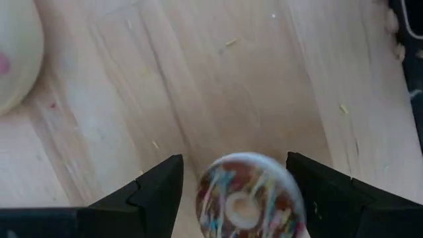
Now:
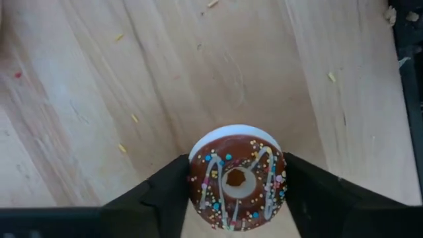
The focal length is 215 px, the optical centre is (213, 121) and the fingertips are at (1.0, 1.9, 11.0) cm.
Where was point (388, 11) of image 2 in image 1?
[398, 47]
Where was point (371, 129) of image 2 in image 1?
[383, 158]
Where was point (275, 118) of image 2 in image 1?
[289, 145]
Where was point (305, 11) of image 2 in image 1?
[317, 48]
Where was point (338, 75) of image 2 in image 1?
[350, 107]
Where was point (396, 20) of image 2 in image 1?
[405, 56]
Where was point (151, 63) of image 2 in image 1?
[173, 94]
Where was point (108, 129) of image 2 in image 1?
[130, 154]
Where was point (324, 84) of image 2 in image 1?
[336, 114]
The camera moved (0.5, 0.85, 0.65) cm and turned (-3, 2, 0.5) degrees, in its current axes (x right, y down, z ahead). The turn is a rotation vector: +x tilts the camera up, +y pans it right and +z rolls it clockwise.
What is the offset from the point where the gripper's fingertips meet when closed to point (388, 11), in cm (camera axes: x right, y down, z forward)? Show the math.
Match in image 1: (398, 47)
Lens distortion: small
With the camera's turn undone = (398, 47) rotated by (3, -2, -0.5) degrees = (388, 35)
Shift in y = 35 − 11 = 24 px
Pixels from centre = 35 − 121 = -86 px
Depth = (focal length × move down − pixels from centre × move ahead) ÷ shift = (215 × 0.85 − (-86) × 0.65) ÷ 24 = (182.75 − (-55.9)) ÷ 24 = 238.65 ÷ 24 = 9.9 cm
Right of the camera ≈ 8.3 cm
Down from the camera ≈ -5.2 cm
From the fingertips = (right, down, depth) − fingertips = (8.3, -5.2, 9.9) − (1.0, 1.9, 11.0) = (7.3, -7.1, -1.1) cm
Between the fingers? no
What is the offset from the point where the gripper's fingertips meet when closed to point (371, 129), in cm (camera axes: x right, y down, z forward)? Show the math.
Match in image 1: (383, 158)
Lens distortion: small
With the camera's turn undone = (383, 158) rotated by (3, -2, -0.5) degrees = (370, 144)
Shift in y = 144 − 129 = 15 px
Pixels from centre = 144 − 121 = 23 px
Depth = (focal length × move down − pixels from centre × move ahead) ÷ shift = (215 × 0.85 − 23 × 0.65) ÷ 15 = (182.75 − 14.95) ÷ 15 = 167.8 ÷ 15 = 11.2 cm
Right of the camera = (x − centre x) × depth ÷ focal length = (371 − 213) × 11.2 ÷ 215 = 8.2 cm
Down from the camera = (y − centre y) × depth ÷ focal length = (129 − 121) × 11.2 ÷ 215 = 0.4 cm
From the fingertips = (right, down, depth) − fingertips = (8.2, 0.4, 11.2) − (1.0, 1.9, 11.0) = (7.2, -1.5, 0.2) cm
Between the fingers? no
